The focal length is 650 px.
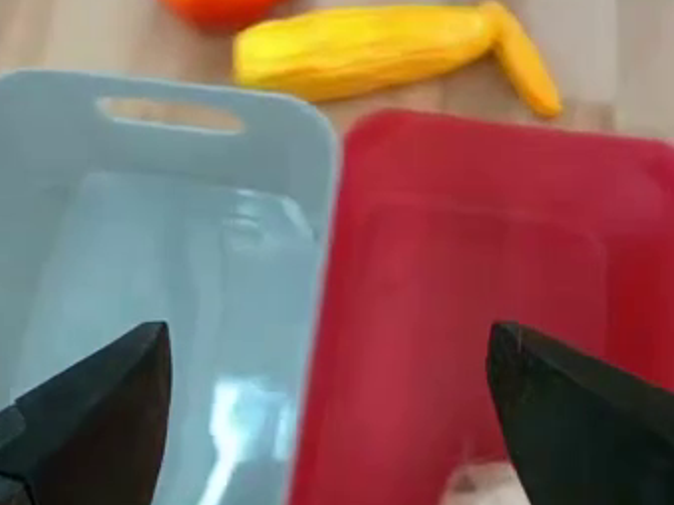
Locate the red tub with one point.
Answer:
(502,309)

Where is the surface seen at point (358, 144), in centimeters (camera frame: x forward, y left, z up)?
(24.2, -0.8, 4.1)

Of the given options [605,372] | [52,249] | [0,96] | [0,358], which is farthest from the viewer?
[52,249]

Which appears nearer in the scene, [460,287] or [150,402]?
[150,402]

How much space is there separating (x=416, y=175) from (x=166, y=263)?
4.56 inches

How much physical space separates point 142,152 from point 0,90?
0.063m

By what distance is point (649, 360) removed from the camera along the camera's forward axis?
0.808 ft

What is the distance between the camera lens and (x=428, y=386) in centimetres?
27.2

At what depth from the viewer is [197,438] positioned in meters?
0.263

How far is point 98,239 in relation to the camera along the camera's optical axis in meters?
0.285

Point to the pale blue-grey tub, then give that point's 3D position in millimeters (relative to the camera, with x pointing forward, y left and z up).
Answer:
(116, 257), at (283, 100, -2)

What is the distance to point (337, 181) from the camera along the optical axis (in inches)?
8.38

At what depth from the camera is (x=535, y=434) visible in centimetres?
9.3

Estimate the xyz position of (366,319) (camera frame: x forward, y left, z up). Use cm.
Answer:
(28.0, -1.2, -2.8)

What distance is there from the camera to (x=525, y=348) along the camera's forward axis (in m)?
0.096

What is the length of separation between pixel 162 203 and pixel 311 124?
0.100 metres

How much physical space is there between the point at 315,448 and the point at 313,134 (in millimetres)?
120

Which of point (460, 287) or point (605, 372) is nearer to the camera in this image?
point (605, 372)

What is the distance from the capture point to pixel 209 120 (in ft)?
0.857
